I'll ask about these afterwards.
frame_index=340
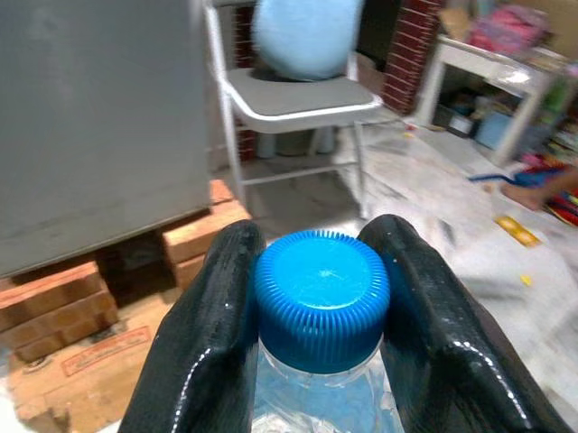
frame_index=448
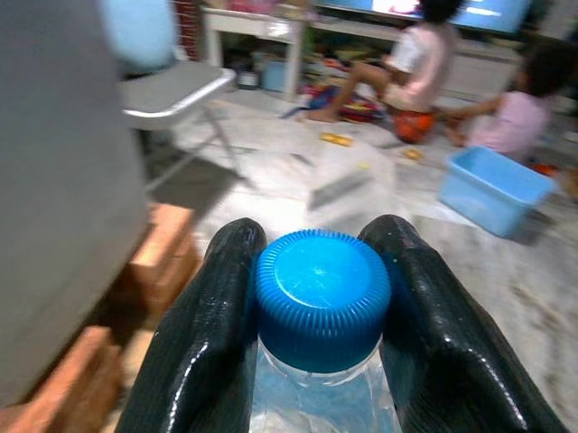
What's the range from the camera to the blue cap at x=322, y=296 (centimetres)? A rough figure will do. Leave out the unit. 7
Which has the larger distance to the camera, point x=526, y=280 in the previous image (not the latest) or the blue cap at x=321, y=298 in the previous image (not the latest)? point x=526, y=280 in the previous image (not the latest)
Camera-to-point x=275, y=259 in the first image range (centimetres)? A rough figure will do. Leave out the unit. 8
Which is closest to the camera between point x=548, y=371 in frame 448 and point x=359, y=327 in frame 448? point x=359, y=327 in frame 448
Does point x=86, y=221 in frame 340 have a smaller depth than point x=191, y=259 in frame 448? Yes.
